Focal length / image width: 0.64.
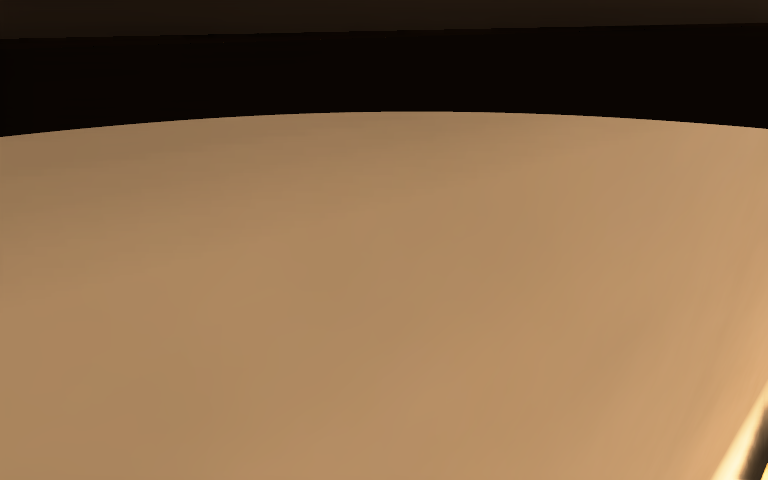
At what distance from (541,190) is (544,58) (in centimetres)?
14.6

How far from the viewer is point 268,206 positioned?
118 millimetres

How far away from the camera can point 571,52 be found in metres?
0.055

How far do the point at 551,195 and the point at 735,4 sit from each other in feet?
1.430

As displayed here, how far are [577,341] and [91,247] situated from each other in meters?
0.220

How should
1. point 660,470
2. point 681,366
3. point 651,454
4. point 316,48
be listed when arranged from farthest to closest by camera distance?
point 660,470, point 651,454, point 681,366, point 316,48

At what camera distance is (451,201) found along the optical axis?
157 mm

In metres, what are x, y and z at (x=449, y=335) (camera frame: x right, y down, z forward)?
(0.024, 0.034, 0.179)

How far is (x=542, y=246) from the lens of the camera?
0.199 meters

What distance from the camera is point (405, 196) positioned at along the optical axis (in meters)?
0.144

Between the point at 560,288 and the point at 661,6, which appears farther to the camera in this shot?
the point at 661,6

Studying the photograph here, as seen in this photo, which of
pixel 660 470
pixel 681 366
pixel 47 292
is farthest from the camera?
pixel 660 470

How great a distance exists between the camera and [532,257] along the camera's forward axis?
197 millimetres

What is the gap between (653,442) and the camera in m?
0.393

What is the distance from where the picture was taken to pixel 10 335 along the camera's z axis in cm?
9.3

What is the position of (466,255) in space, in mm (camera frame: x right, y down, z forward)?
(28, 5, 170)

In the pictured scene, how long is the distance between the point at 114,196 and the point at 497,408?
0.179 metres

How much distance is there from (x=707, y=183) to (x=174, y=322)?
301 mm

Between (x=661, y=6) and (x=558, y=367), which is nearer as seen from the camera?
(x=558, y=367)

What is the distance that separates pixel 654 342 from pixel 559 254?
16.1cm

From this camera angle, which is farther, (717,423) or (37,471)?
(717,423)

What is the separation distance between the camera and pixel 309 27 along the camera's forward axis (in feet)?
0.707

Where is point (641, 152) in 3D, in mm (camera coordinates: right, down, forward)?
(117, -40, 227)
